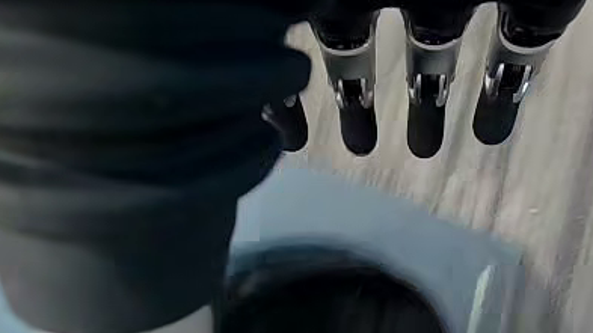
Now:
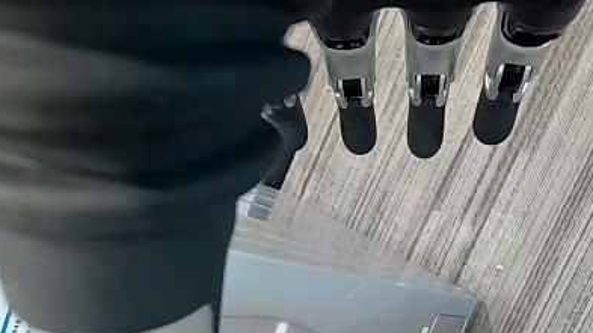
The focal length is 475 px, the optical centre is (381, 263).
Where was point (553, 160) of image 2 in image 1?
[564, 97]
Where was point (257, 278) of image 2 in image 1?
[352, 192]
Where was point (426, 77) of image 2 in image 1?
on the gripper
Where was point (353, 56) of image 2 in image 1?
on the gripper
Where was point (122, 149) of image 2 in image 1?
on the gripper
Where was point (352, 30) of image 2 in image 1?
on the gripper
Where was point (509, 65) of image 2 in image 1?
on the gripper
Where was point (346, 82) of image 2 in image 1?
on the gripper
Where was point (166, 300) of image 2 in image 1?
on the gripper
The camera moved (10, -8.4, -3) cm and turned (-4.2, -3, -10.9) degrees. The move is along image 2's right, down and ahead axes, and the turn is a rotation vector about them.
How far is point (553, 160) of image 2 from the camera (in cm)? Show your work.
In image 1: (564, 97)
Lens distortion: small
Corrected for the turn = (564, 97) rotated by (4.2, 3, 10.9) degrees = (632, 95)
Disparity in x = 632 − 553 = 79 px
Pixels from centre = 632 − 381 = 251 px
Depth = (focal length × move right − pixels from centre × move ahead) / disparity = (475 × 10 − 251 × (-3)) / 79 = (4750 − (-753)) / 79 = 5503 / 79 = 69.7 cm
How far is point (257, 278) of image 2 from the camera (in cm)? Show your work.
In image 1: (352, 192)
Lens distortion: small
Corrected for the turn = (352, 192) rotated by (4.2, 3, 10.9) degrees = (394, 154)
Disparity in x = 394 − 257 = 137 px
Pixels from centre = 394 − 381 = 13 px
Depth = (focal length × move right − pixels from centre × move ahead) / disparity = (475 × 10 − 13 × (-3)) / 137 = (4750 − (-39)) / 137 = 4789 / 137 = 35.0 cm
